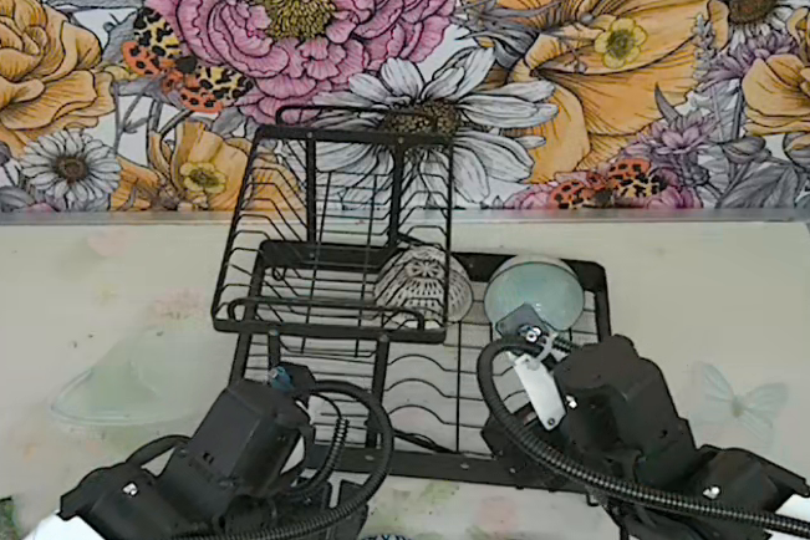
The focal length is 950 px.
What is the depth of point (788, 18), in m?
1.062
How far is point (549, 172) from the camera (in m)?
1.231
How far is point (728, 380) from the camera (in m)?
1.075
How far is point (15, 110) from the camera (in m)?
1.150
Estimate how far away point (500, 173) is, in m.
1.232
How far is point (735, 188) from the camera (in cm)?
126.4
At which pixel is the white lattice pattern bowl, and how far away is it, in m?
(442, 290), 0.835 m
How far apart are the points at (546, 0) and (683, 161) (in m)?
0.320
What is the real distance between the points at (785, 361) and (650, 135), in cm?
32.0
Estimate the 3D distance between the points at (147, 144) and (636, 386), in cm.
77.9
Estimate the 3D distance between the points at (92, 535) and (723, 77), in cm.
92.0
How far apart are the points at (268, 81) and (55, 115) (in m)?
0.270
